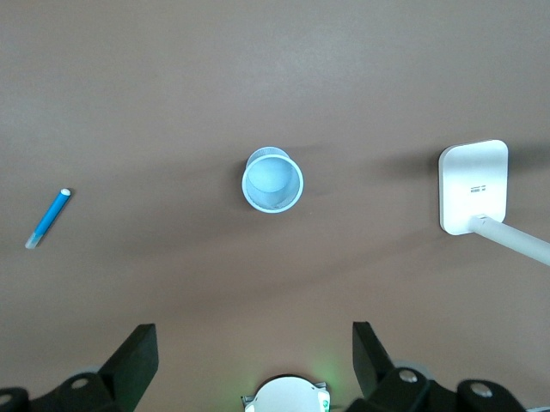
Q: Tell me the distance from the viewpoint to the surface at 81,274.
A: 24.3 inches
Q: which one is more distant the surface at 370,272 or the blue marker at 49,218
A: the surface at 370,272
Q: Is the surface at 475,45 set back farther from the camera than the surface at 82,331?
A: no
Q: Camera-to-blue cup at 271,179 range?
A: 22.8 inches
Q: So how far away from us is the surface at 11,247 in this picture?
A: 23.4 inches
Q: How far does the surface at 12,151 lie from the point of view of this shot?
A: 21.5 inches
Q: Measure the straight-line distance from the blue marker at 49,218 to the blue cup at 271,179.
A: 15.3 inches
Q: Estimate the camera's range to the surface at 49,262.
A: 23.9 inches
